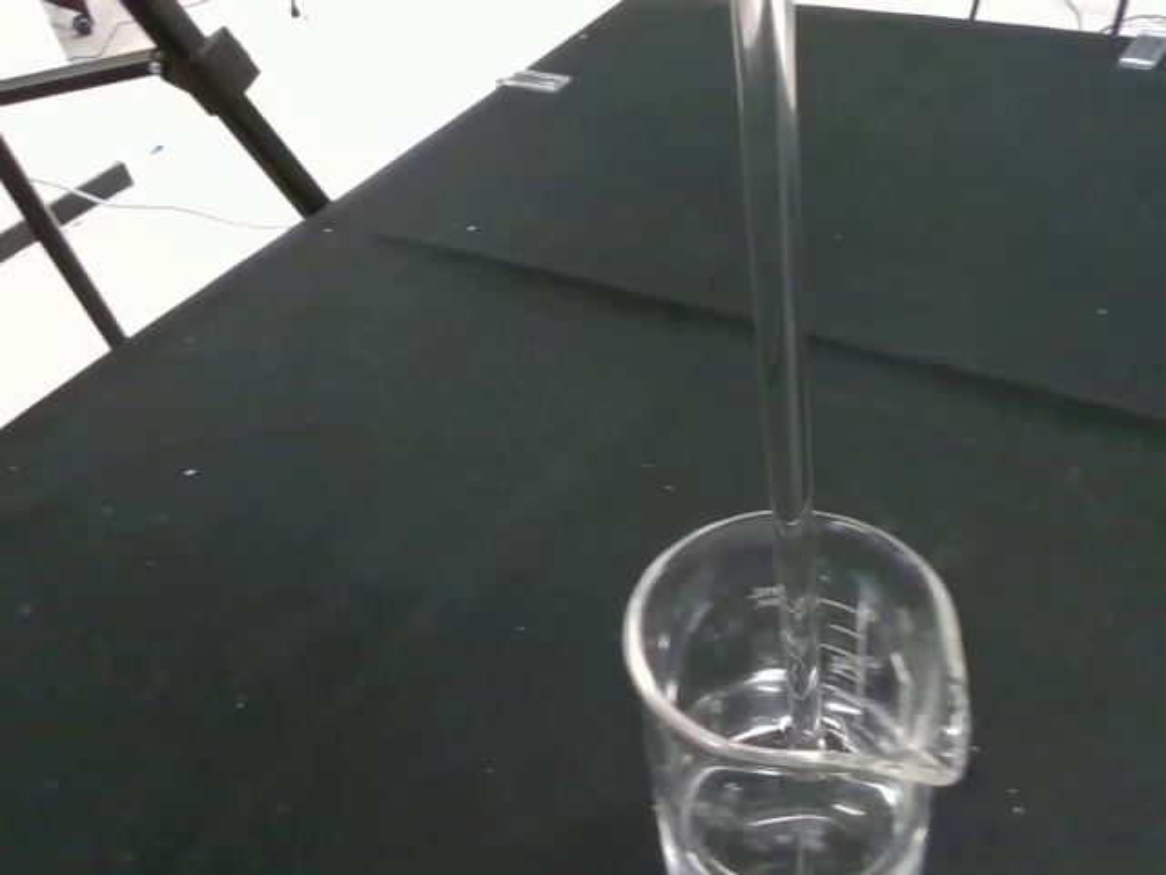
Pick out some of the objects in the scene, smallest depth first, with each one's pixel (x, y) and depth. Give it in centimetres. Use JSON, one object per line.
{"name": "clear glass beaker", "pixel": [702, 648], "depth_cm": 26.8}
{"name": "black tripod", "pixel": [215, 70], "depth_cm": 57.5}

